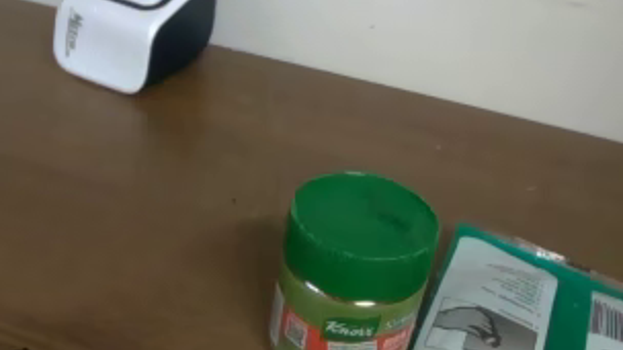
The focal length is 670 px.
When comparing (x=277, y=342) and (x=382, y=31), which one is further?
(x=382, y=31)

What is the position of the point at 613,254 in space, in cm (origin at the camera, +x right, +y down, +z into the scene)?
(20.5, 5.4, 43.8)

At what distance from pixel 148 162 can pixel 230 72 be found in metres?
0.17

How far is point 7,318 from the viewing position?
32.1cm

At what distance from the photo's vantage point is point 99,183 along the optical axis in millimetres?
425

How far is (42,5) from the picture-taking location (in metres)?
0.67

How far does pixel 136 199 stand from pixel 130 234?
3.5 centimetres

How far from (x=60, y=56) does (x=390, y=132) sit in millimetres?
271

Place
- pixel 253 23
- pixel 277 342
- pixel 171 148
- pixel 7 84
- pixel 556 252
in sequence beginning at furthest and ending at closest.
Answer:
pixel 253 23 → pixel 7 84 → pixel 171 148 → pixel 556 252 → pixel 277 342

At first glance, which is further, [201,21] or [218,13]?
[218,13]

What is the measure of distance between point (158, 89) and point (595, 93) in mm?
380

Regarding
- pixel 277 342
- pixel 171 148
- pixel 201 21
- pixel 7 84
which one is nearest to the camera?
pixel 277 342

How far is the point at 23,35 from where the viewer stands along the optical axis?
598mm

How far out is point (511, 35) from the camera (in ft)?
1.88

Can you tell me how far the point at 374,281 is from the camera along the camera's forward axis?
26.6cm

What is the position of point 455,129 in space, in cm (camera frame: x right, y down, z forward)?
(12.5, -3.9, 56.5)

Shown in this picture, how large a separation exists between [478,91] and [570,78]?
8.2 cm

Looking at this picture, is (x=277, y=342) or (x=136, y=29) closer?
(x=277, y=342)

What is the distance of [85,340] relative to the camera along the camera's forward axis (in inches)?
12.47

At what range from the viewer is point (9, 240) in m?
0.37

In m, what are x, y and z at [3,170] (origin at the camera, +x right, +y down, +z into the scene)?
(-0.189, -0.003, 0.422)

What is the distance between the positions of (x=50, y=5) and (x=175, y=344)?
47.1 cm

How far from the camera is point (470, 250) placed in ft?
1.26
